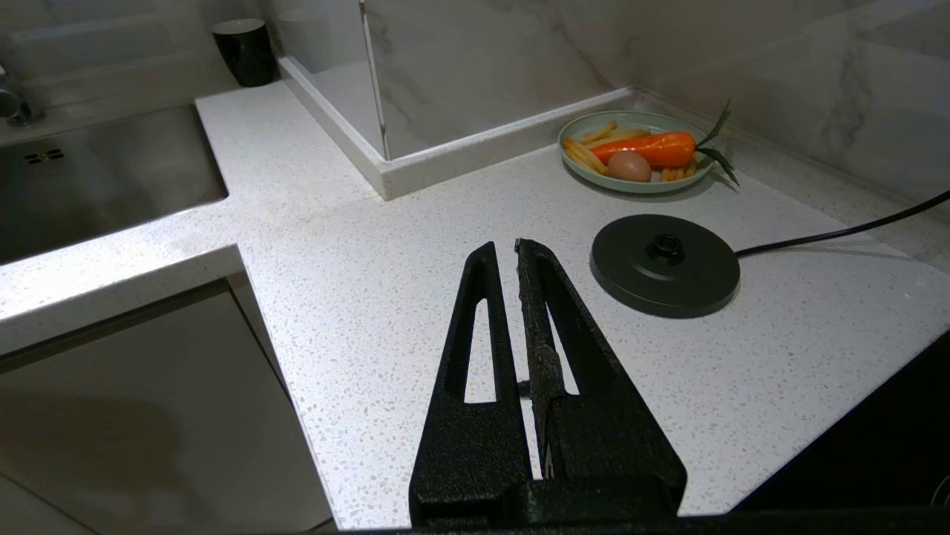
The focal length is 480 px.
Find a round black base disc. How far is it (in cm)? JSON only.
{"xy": [664, 264], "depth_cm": 45.2}
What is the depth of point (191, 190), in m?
0.931
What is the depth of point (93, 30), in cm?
80.3
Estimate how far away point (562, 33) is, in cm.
59.3
